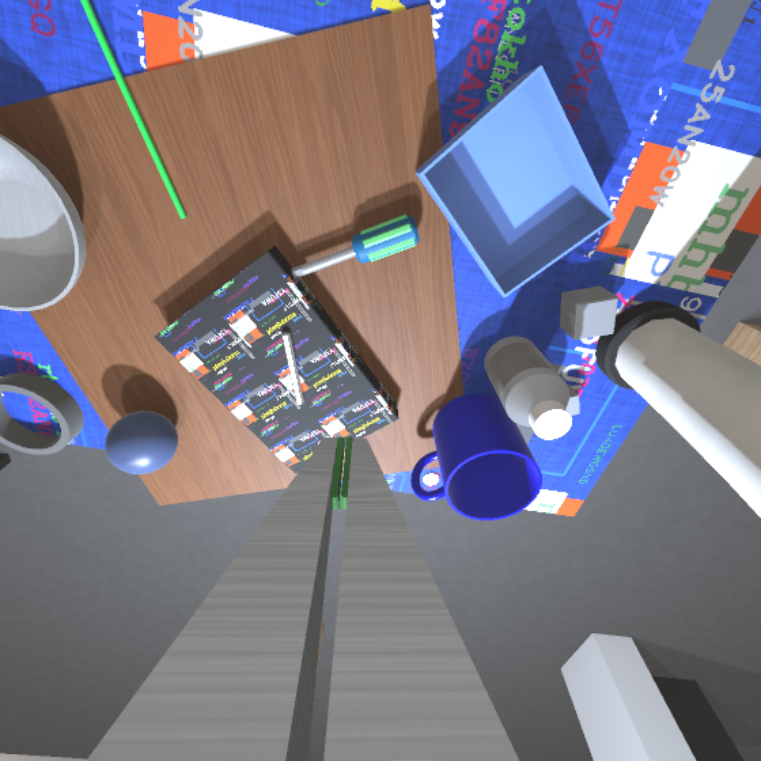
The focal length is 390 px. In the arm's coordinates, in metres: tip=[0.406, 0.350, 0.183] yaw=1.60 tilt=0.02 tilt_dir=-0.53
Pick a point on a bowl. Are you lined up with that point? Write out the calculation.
Bowl: pixel (36, 234)
Where the gripper would land: (366, 259)
Gap right in the picture ≈ -0.287 m
Gap up in the picture ≈ 0.009 m
Picture right, in the arm's axes = (cos(yaw), sin(yaw)) = (cos(1.60), sin(1.60)) = (-0.029, 1.000)
Picture up, in the arm's axes = (-sin(yaw), cos(yaw)) = (-1.000, -0.029)
Move = gap right × picture right + gap up × picture up = -0.287 × (-0.029, 1.000) + 0.009 × (-1.000, -0.029) = (-0.001, -0.287) m
Goal = tip + move = (0.406, 0.350) + (-0.001, -0.287) = (0.405, 0.063) m
Distance to move = √((-0.001)² + (-0.287)²) = 0.287 m
Lined up (within 0.02 m)? 0.287 ≥ 0.02, so no
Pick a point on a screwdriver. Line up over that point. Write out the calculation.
Screwdriver: pixel (370, 245)
Where the gripper would land: (366, 259)
Gap right in the picture ≈ 0.003 m
Gap up in the picture ≈ 0.013 m
Picture right, in the arm's axes = (cos(yaw), sin(yaw)) = (cos(1.60), sin(1.60)) = (-0.029, 1.000)
Picture up, in the arm's axes = (-sin(yaw), cos(yaw)) = (-1.000, -0.029)
Move = gap right × picture right + gap up × picture up = 0.003 × (-0.029, 1.000) + 0.013 × (-1.000, -0.029) = (-0.013, 0.003) m
Goal = tip + move = (0.406, 0.350) + (-0.013, 0.003) = (0.393, 0.353) m
Distance to move = √((-0.013)² + 0.003²) = 0.013 m
Lined up before the move (within 0.02 m)? 0.013 < 0.02, so yes
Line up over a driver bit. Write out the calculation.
Driver bit: pixel (292, 367)
Where the gripper would land: (366, 259)
Gap right in the picture ≈ -0.069 m
Gap up in the picture ≈ -0.101 m
Picture right, in the arm's axes = (cos(yaw), sin(yaw)) = (cos(1.60), sin(1.60)) = (-0.029, 1.000)
Picture up, in the arm's axes = (-sin(yaw), cos(yaw)) = (-1.000, -0.029)
Move = gap right × picture right + gap up × picture up = -0.069 × (-0.029, 1.000) + (-0.101) × (-1.000, -0.029) = (0.103, -0.066) m
Goal = tip + move = (0.406, 0.350) + (0.103, -0.066) = (0.509, 0.284) m
Distance to move = √(0.103² + (-0.066)²) = 0.122 m
Lined up before the move (within 0.02 m)? 0.122 ≥ 0.02, so no
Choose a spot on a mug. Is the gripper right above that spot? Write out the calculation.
Mug: pixel (484, 476)
Where the gripper would land: (366, 259)
Gap right in the picture ≈ 0.136 m
Gap up in the picture ≈ -0.232 m
Picture right, in the arm's axes = (cos(yaw), sin(yaw)) = (cos(1.60), sin(1.60)) = (-0.029, 1.000)
Picture up, in the arm's axes = (-sin(yaw), cos(yaw)) = (-1.000, -0.029)
Move = gap right × picture right + gap up × picture up = 0.136 × (-0.029, 1.000) + (-0.232) × (-1.000, -0.029) = (0.228, 0.143) m
Goal = tip + move = (0.406, 0.350) + (0.228, 0.143) = (0.634, 0.493) m
Distance to move = √(0.228² + 0.143²) = 0.269 m
Lined up (within 0.02 m)? 0.269 ≥ 0.02, so no
